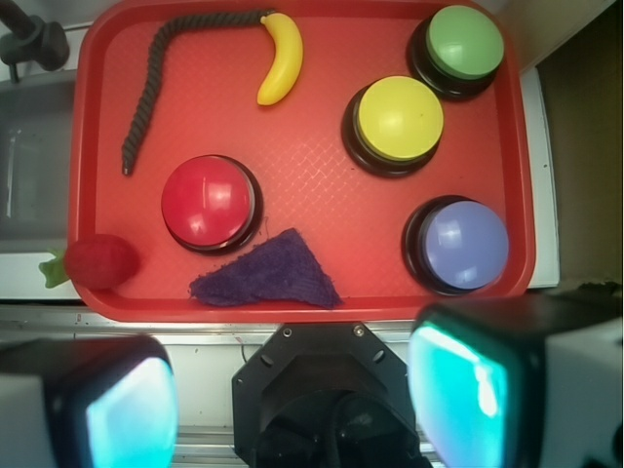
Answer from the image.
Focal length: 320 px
Q1. Identify the one closer to the camera: the spot at (246, 101) or the spot at (416, 105).
A1. the spot at (416, 105)

Q2. Please tell me the depth of the spot at (242, 141) as seen from the camera. No need to be exact.
A2. 29 centimeters

Q3. In this picture, how far from the camera is the spot at (179, 235)? No need to be exact.
A3. 26 centimeters

Q4. Camera-to-spot at (446, 262) range? No need to be exact.
A4. 25 centimeters

Q5. What is the depth value of the spot at (393, 370)? No need to be exact.
A5. 27 centimeters

Q6. From this vantage point, how far off is the spot at (148, 124)? No need to be exact.
A6. 29 centimeters

Q7. Give the 3D distance separating the spot at (179, 235) and the spot at (446, 262). No need to be exact.
A7. 22 centimeters

